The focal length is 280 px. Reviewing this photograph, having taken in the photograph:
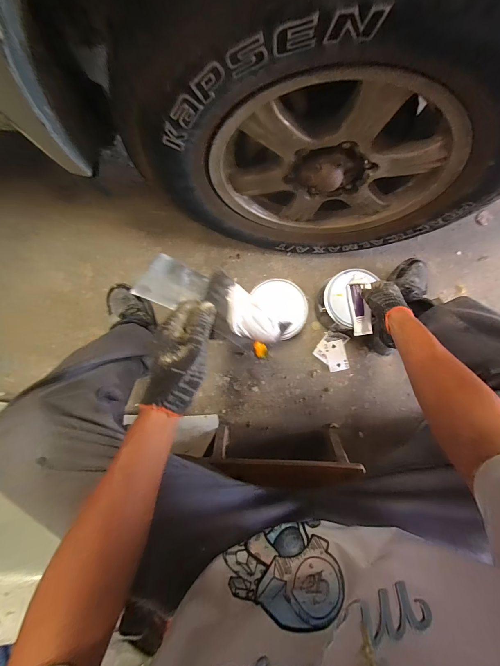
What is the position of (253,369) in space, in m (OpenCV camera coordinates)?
(0.015, 0.097, 0.798)

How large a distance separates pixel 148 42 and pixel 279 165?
0.26 metres

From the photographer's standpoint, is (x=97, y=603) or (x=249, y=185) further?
(x=249, y=185)

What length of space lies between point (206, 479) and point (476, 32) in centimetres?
56.9

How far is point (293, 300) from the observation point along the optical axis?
64.8 centimetres

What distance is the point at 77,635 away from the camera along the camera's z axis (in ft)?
0.86

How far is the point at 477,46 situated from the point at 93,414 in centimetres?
57.1

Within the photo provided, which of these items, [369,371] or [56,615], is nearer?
[56,615]

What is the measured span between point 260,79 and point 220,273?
0.22 metres

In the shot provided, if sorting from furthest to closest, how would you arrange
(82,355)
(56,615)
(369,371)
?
(369,371) → (82,355) → (56,615)

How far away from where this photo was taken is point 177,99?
312mm

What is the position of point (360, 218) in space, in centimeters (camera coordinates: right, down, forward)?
(26.4, -27.3, 62.9)

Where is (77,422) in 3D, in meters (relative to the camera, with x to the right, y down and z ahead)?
(-0.203, 0.104, 0.365)

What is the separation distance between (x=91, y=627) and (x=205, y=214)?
605 mm

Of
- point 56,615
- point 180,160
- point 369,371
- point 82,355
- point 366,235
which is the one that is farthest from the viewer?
point 369,371

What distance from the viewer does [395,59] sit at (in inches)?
9.96

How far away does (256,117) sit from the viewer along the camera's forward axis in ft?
1.19

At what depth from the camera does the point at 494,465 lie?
0.27m

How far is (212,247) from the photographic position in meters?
0.83

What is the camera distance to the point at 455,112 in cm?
31.1

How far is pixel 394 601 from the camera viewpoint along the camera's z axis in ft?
0.81

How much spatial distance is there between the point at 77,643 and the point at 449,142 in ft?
2.31
